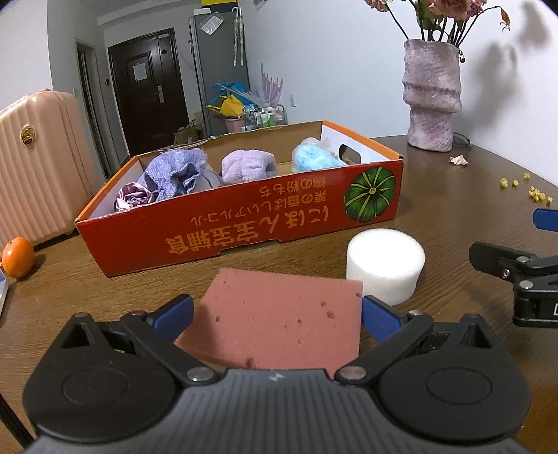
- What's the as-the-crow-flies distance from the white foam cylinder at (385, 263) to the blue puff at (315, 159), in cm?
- approximately 15.0 cm
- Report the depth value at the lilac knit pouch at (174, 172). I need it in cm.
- approximately 21.1 cm
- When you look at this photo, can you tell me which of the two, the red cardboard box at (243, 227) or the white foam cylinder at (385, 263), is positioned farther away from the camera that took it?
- the red cardboard box
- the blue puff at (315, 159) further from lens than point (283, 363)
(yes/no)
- yes
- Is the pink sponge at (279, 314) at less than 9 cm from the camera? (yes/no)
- no
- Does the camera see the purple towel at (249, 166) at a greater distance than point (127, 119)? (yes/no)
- no
